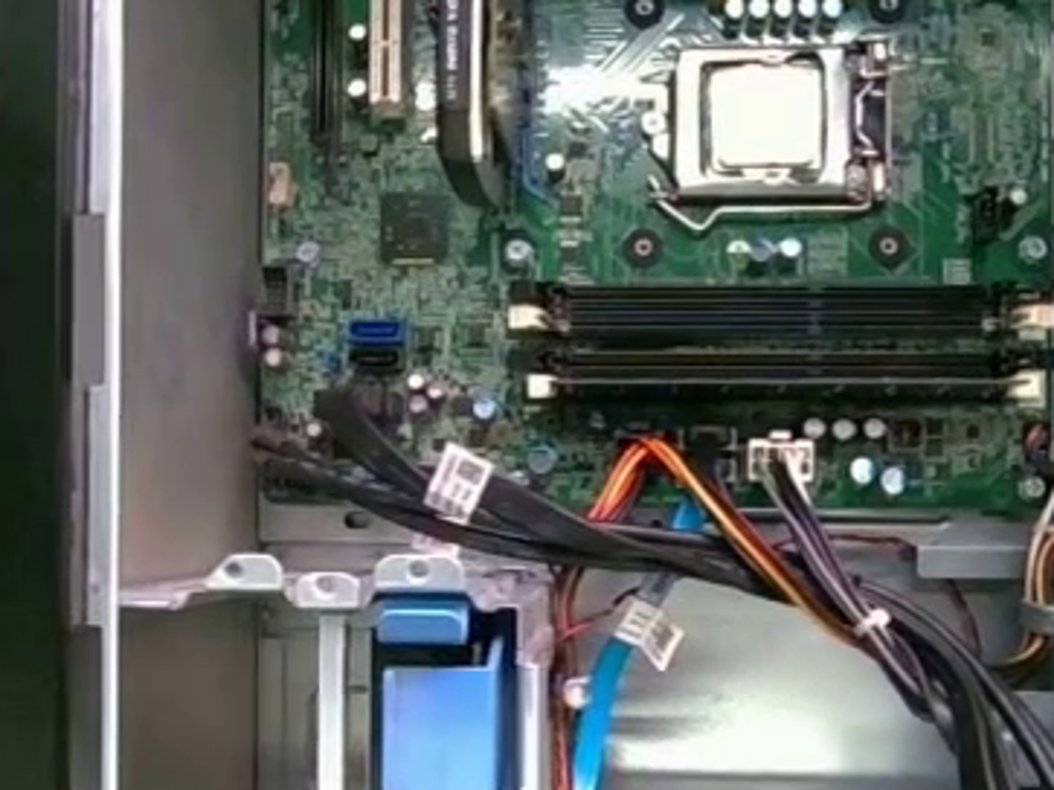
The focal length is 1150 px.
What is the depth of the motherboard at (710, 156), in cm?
35.5
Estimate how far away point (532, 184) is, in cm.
34.9
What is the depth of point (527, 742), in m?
0.229
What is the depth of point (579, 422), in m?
0.355
